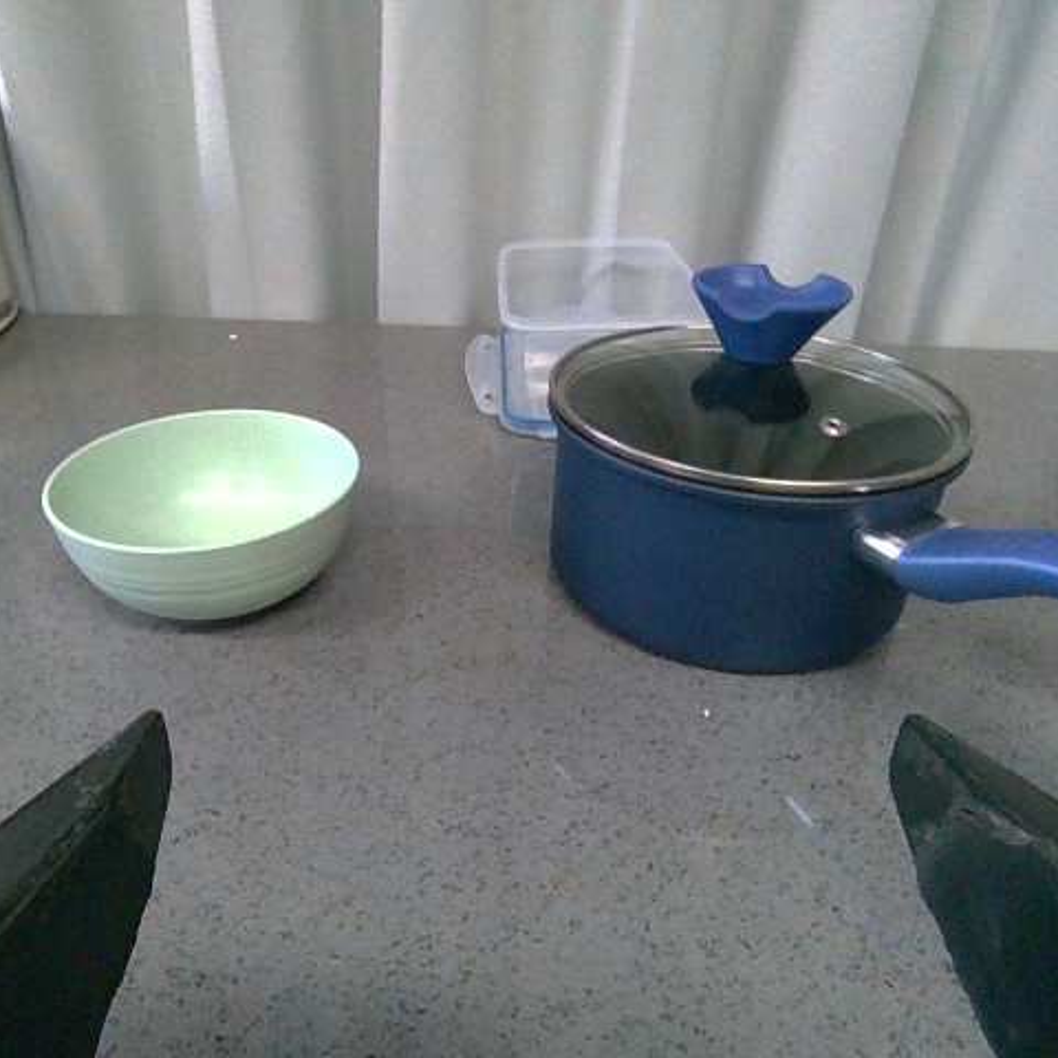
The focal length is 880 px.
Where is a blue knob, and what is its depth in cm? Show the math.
Position in the image: (765, 320)
Edges: (708, 314), (836, 314)
Apparent span = 836 − 708 = 128 px
Physical span ≈ 4.8 cm
Depth = focal length × physical span ÷ apparent span = 880 × 4.8 ÷ 128 = 33.0 cm
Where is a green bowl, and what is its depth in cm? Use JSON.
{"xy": [199, 516], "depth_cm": 44.2}
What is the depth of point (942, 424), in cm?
34.8
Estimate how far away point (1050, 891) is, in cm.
7.7
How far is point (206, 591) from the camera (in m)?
0.350
